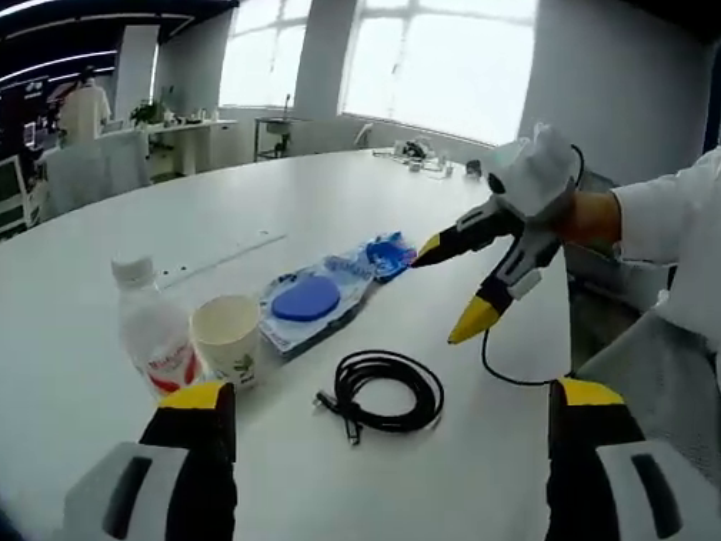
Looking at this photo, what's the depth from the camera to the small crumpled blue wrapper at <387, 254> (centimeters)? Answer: roughly 56.4 centimeters
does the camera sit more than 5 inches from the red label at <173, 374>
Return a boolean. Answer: true
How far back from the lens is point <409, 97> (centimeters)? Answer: roughly 234.2 centimeters
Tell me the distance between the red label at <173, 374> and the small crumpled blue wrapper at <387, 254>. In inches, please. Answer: roughly 17.2 inches
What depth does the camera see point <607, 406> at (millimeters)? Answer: roughly 68 millimeters
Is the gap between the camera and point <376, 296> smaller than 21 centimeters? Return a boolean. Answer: false
